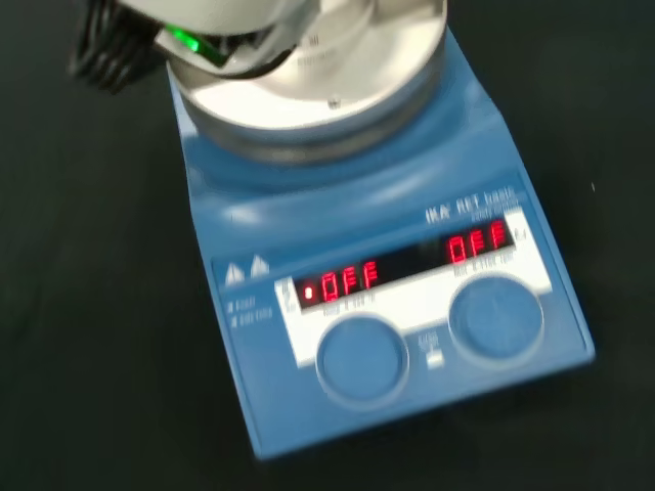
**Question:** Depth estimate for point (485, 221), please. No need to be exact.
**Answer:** 29 centimetres or so.

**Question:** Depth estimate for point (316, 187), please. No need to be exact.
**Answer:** 31 centimetres or so.

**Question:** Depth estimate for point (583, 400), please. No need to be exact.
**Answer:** 29 centimetres or so.

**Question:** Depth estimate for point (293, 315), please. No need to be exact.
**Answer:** 29 centimetres or so.

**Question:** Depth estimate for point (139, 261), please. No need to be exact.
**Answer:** 36 centimetres or so.

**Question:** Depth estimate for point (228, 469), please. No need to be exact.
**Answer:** 30 centimetres or so.

